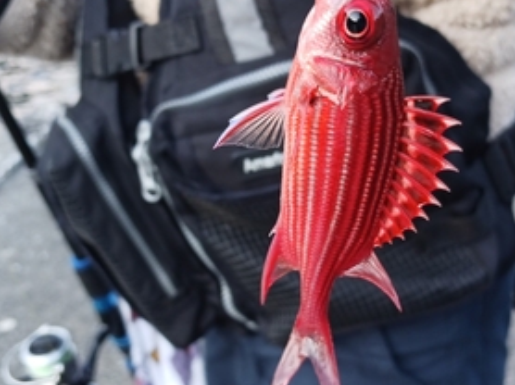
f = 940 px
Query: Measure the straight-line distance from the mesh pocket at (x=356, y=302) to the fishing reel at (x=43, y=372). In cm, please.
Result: Close to 36.7 centimeters.
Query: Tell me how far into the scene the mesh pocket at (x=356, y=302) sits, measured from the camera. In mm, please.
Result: Looks like 629 millimeters.
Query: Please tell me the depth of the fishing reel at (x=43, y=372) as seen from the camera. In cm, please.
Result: Roughly 86.0 centimeters from the viewpoint.
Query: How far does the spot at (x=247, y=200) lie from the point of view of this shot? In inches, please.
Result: Roughly 24.0 inches from the viewpoint.
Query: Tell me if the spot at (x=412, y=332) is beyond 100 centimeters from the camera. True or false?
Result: False.
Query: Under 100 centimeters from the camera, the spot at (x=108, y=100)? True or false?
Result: True.
